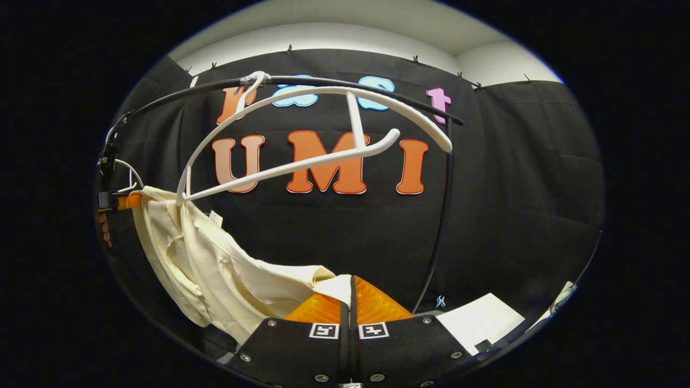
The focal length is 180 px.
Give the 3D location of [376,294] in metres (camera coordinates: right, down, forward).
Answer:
(0.022, 0.080, 0.104)

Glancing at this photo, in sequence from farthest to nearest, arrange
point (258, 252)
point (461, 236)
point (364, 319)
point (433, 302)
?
point (433, 302)
point (461, 236)
point (258, 252)
point (364, 319)

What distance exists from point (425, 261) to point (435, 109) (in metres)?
1.02

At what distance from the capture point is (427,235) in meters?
0.93

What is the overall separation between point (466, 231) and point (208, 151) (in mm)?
1728

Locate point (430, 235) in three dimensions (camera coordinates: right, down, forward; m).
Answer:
(0.511, 0.262, 0.929)

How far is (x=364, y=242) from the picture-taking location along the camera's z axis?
87.9 cm

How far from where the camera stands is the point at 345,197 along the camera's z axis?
81.9 cm

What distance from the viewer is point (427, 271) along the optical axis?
0.41 m

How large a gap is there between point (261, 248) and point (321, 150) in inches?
26.69

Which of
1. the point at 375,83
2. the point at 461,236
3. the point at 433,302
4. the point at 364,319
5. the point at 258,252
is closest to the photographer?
the point at 364,319

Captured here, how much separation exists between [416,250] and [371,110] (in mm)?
926

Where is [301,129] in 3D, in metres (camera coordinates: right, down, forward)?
(-0.213, -0.364, 0.729)

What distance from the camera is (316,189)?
794 millimetres

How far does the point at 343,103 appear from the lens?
0.73 meters

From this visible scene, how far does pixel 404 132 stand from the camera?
790 millimetres

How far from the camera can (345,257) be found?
0.89 m

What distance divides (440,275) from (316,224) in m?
1.00

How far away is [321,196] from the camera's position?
0.80 meters

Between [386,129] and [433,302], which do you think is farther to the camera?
[433,302]

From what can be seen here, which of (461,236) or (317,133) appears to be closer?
(317,133)

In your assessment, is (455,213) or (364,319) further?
(455,213)

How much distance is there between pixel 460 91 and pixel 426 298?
5.947 feet
